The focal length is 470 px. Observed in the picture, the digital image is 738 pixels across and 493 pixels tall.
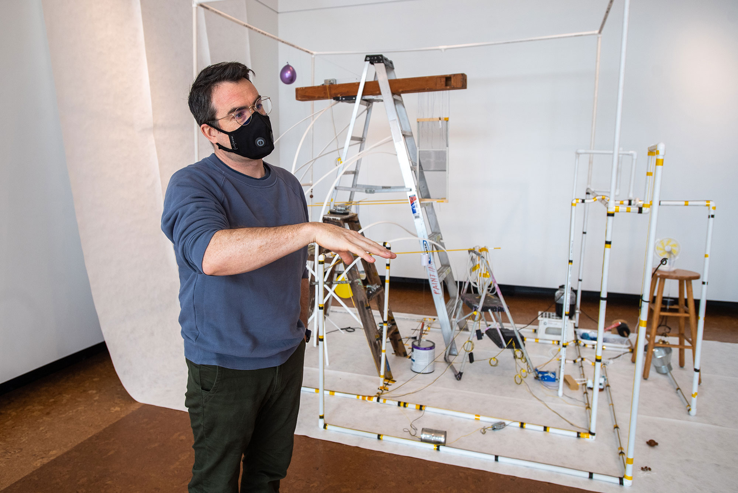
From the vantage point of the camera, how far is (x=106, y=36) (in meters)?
2.96

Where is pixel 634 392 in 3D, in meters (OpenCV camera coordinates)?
(1.19, 0.65, 2.09)

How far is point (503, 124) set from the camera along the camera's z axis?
5.07 metres

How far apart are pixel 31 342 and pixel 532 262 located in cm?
460

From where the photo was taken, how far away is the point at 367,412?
2.79 metres

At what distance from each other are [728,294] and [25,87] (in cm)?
624

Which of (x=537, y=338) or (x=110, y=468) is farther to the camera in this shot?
(x=537, y=338)

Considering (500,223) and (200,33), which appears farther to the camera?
(500,223)

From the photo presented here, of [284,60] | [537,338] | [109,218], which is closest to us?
[109,218]

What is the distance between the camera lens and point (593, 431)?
2500mm

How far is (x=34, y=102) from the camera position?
9.73 feet

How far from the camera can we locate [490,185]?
5.22 meters

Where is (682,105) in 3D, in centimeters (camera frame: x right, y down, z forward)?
(304, -137, 455)

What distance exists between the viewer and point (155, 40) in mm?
3236

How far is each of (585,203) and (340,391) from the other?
2089 millimetres

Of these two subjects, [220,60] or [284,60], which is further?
[284,60]

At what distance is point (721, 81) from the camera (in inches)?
175

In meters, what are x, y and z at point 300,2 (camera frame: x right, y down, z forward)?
(-0.82, -2.93, 5.61)

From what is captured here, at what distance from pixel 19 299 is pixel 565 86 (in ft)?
16.5

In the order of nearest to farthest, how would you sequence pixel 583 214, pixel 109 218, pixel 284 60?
1. pixel 109 218
2. pixel 583 214
3. pixel 284 60

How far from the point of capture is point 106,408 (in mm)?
2857

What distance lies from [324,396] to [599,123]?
385 centimetres

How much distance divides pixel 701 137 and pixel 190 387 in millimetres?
5148
